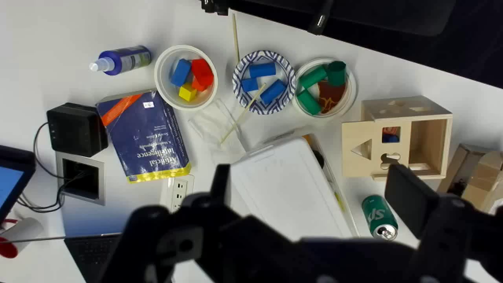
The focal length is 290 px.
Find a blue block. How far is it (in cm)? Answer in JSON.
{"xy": [181, 72], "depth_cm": 68.4}
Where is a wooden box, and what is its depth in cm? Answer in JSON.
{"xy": [405, 144], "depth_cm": 59.4}
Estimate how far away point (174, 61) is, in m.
0.703
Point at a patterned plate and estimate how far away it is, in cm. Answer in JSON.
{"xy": [237, 74], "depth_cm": 68.4}
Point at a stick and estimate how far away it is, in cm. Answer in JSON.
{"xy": [244, 112], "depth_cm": 72.2}
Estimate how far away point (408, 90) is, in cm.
66.9
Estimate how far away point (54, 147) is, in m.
0.772
